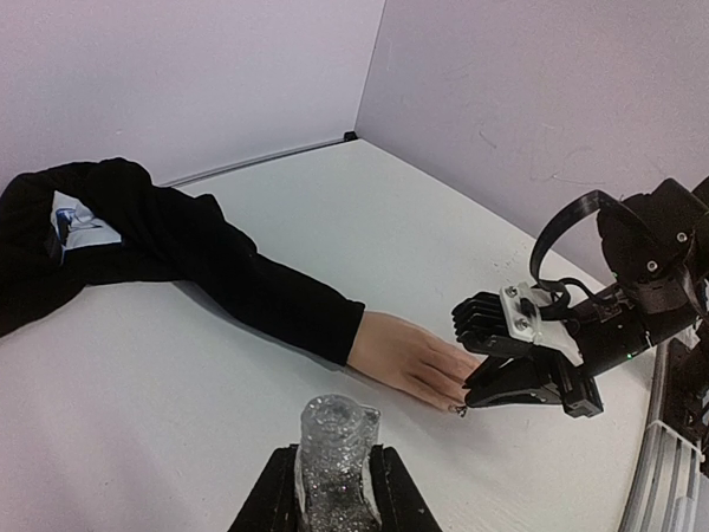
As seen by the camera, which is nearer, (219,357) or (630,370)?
(219,357)

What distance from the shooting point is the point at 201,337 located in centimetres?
36.7

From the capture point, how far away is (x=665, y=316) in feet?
0.69

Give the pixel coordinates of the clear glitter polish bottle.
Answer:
[335,466]

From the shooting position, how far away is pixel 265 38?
0.57 meters

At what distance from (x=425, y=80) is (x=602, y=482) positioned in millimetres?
737

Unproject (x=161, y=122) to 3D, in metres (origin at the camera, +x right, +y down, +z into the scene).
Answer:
(-0.287, -0.214, 0.526)

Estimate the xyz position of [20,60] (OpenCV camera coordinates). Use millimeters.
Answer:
(-389, -239, 313)

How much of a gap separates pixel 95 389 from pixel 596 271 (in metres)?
0.76

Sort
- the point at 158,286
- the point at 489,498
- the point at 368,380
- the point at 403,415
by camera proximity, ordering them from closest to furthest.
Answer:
the point at 489,498
the point at 403,415
the point at 368,380
the point at 158,286

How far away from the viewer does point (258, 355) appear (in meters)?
0.37

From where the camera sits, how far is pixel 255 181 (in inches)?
24.27

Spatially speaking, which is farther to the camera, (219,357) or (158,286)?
(158,286)

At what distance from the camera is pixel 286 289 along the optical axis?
0.38m

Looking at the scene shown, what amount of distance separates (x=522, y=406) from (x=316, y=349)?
0.740 feet

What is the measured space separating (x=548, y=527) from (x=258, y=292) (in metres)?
0.35

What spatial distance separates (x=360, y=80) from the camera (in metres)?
0.82

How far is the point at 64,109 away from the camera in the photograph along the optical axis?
0.40 m
